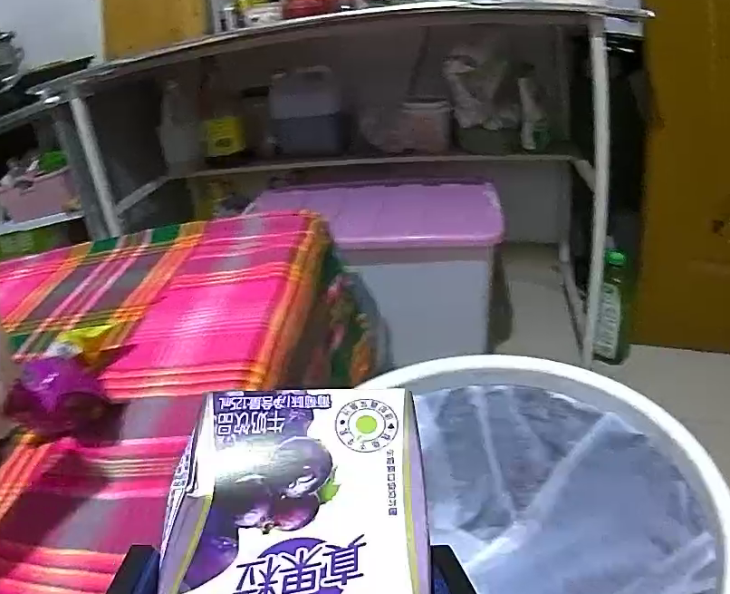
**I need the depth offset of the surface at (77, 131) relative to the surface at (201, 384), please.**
743 mm.

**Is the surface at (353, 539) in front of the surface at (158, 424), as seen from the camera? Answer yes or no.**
Yes.

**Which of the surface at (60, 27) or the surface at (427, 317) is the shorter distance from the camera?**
The surface at (427, 317).

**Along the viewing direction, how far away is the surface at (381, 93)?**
1355 mm.

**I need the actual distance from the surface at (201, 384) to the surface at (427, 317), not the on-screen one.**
791 mm.

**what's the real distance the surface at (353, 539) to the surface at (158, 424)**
207 mm.

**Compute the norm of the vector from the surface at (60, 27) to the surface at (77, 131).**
639 mm.

